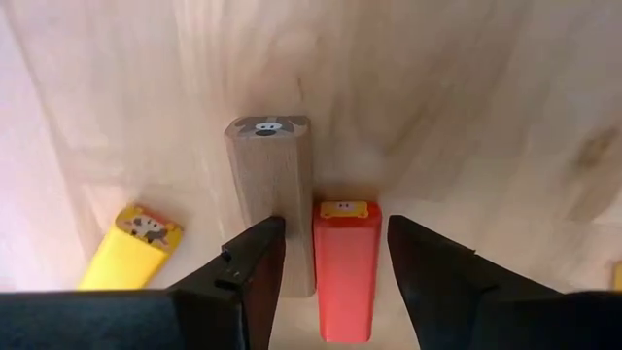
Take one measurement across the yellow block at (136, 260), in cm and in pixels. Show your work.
Real size ~ 2.4 cm
Edge pixels: (101, 241), (156, 271)
Apparent size = sqrt((156 - 101)**2 + (271 - 241)**2) = 63 px
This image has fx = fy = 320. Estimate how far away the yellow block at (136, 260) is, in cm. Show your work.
Distance = focal length * real size / apparent size = 320 * 2.4 / 63 = 12.2 cm
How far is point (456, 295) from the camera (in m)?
0.07
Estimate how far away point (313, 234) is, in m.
0.11
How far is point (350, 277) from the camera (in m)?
0.12
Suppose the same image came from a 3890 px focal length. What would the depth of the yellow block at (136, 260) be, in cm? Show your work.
Distance = focal length * real size / apparent size = 3890 * 2.4 / 63 = 148.2 cm
